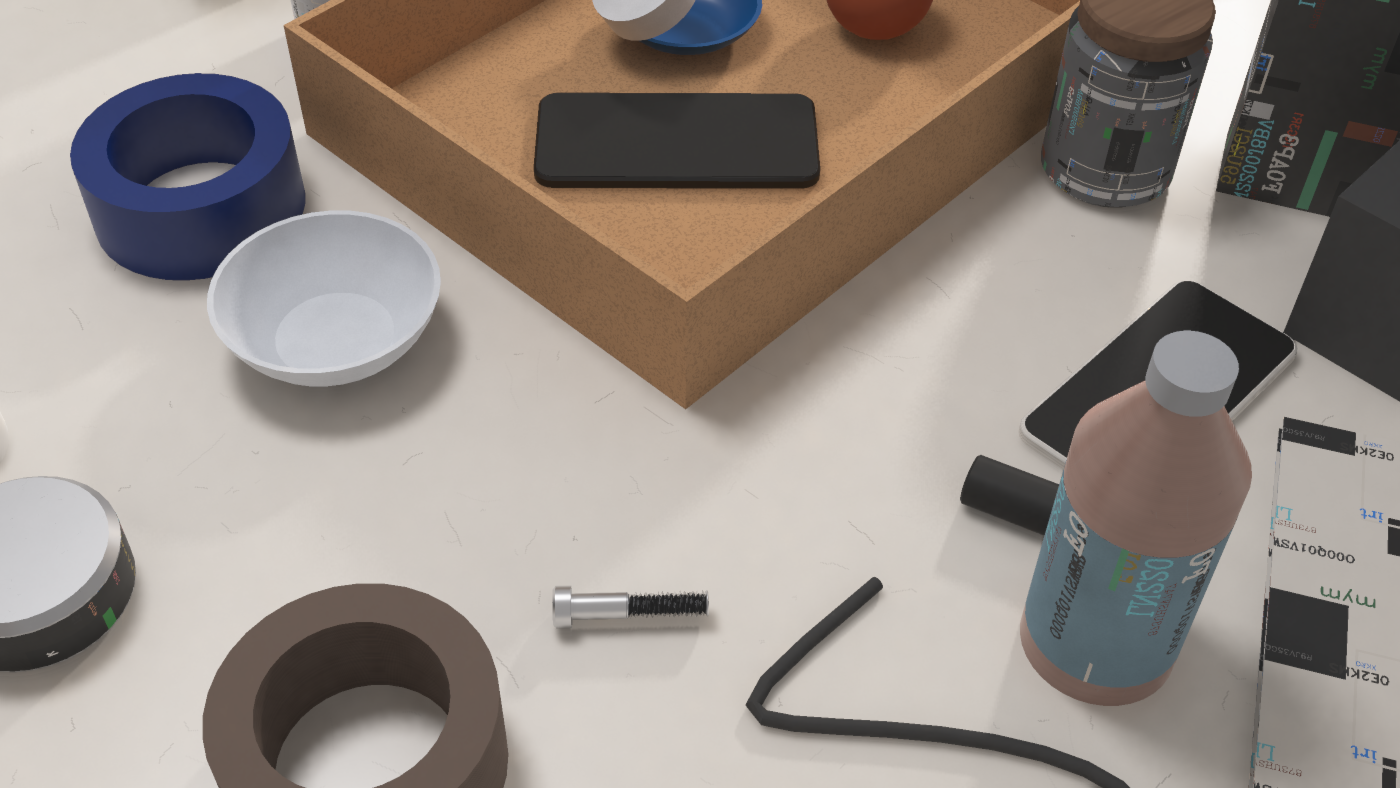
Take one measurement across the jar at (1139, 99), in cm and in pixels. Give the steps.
Real size ~ 7.2 cm
Endpoints: (1056, 81), (1192, 111)
Size in the image = sqrt((1192 - 1056)**2 + (111 - 81)**2) = 139 px
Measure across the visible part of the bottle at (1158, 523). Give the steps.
Real size ~ 6.5 cm
Endpoints: (1060, 482), (1223, 550)
Size in the image = sqrt((1223 - 1060)**2 + (550 - 482)**2) = 177 px
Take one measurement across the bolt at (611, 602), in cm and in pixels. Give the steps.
Real size ~ 6.8 cm
Endpoints: (552, 607), (708, 595)
Size in the image = sqrt((708 - 552)**2 + (607 - 595)**2) = 156 px
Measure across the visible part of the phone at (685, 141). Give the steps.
Real size ~ 15.8 cm
Endpoints: (536, 141), (817, 141)
Size in the image = 817 - 536 = 281 px
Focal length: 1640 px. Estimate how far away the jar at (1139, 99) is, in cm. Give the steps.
Depth = focal length * real size / size in the image = 1640 * 7.2 / 139 = 84.9 cm
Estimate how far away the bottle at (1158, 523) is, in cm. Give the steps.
Depth = focal length * real size / size in the image = 1640 * 6.5 / 177 = 60.2 cm
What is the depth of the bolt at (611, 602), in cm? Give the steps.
Depth = focal length * real size / size in the image = 1640 * 6.8 / 156 = 71.5 cm
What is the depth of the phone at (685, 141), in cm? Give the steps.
Depth = focal length * real size / size in the image = 1640 * 15.8 / 281 = 92.2 cm
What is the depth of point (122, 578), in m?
0.710
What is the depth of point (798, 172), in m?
0.904
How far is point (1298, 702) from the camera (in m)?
0.687
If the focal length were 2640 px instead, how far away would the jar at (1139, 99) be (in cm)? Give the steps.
Depth = focal length * real size / size in the image = 2640 * 7.2 / 139 = 136.7 cm
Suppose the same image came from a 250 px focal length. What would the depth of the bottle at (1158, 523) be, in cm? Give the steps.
Depth = focal length * real size / size in the image = 250 * 6.5 / 177 = 9.2 cm
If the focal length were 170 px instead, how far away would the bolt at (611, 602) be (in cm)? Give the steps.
Depth = focal length * real size / size in the image = 170 * 6.8 / 156 = 7.4 cm
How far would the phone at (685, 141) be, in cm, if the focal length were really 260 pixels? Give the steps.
Depth = focal length * real size / size in the image = 260 * 15.8 / 281 = 14.6 cm
